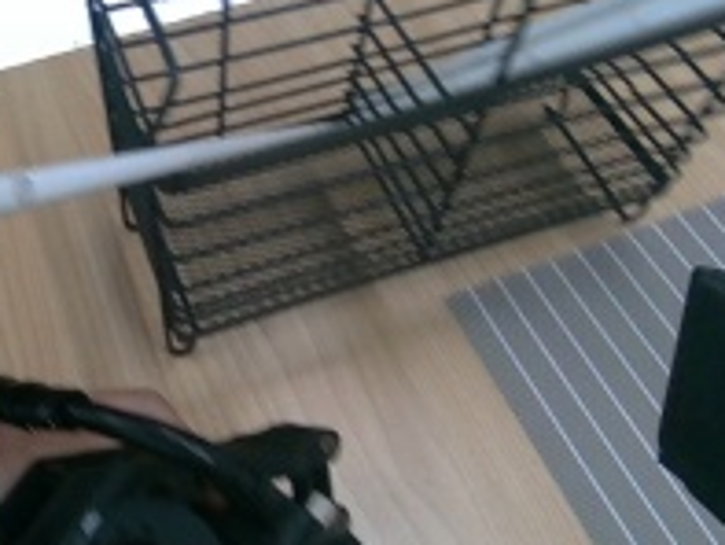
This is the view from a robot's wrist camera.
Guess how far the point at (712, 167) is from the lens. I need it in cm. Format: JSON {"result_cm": 39.1}
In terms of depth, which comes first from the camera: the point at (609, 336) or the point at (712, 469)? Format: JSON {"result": "point at (712, 469)"}
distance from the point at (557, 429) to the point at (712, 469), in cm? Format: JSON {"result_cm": 22.8}
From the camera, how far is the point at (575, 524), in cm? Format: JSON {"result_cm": 29.4}
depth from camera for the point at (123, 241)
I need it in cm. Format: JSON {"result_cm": 32.7}
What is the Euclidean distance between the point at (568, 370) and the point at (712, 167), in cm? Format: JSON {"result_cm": 13.1}
